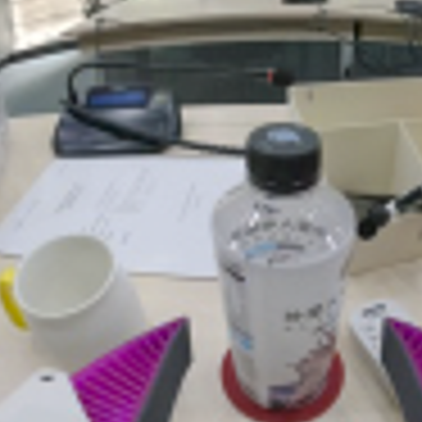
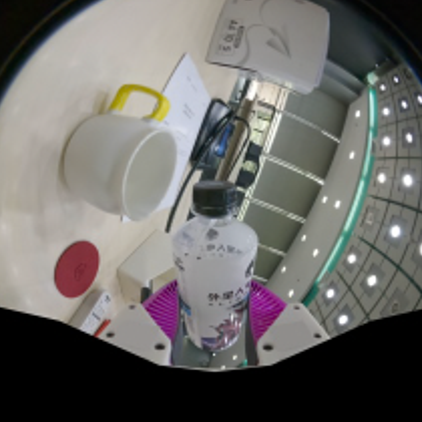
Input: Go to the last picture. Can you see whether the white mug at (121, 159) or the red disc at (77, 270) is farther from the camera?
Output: The red disc
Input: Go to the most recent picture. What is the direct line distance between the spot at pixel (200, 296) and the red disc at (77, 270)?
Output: 182mm
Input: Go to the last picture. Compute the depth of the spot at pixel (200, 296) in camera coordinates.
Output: 99mm
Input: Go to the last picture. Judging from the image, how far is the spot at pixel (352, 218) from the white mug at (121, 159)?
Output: 3701mm
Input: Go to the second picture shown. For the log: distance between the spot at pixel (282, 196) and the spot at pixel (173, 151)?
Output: 5117mm
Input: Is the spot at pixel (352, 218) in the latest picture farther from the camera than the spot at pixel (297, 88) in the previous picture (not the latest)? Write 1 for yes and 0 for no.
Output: 1
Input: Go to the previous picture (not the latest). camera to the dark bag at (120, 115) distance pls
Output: 580mm
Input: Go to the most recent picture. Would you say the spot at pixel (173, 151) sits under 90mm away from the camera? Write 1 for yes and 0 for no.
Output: 0
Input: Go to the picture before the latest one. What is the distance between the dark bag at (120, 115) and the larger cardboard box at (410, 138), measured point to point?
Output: 412mm
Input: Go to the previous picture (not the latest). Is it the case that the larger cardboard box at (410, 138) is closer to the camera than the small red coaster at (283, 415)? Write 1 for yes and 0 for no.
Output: 0
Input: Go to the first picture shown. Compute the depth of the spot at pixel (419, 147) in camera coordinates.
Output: 385mm
